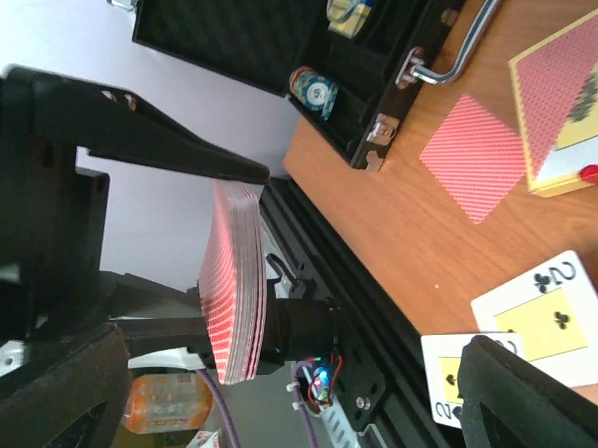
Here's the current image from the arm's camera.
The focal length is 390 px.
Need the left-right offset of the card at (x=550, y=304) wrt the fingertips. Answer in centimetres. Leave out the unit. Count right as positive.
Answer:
14.0
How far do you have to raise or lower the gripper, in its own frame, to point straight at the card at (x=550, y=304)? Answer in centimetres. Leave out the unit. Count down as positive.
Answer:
6.7
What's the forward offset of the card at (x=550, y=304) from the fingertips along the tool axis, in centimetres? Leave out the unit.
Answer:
10.4
